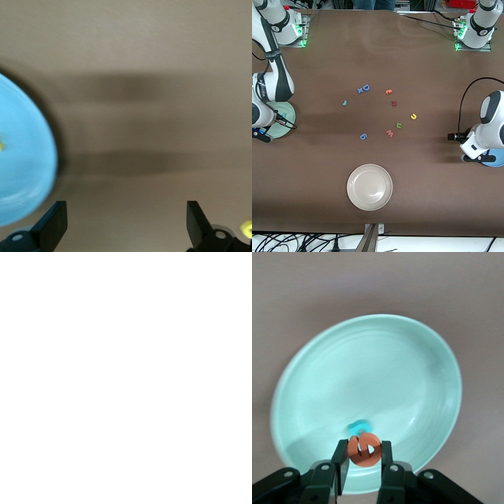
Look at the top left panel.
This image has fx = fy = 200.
my fingertips and the blue plate near (17, 172), less than 7cm apart?
no

